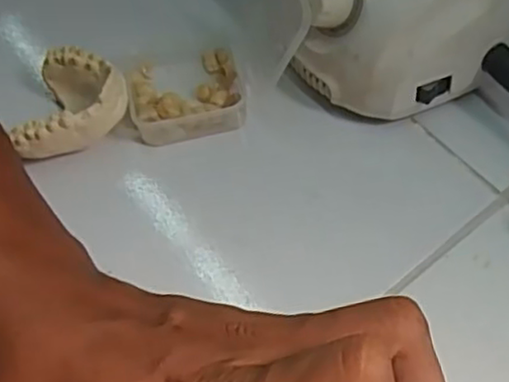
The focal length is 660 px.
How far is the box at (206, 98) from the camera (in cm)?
33.2
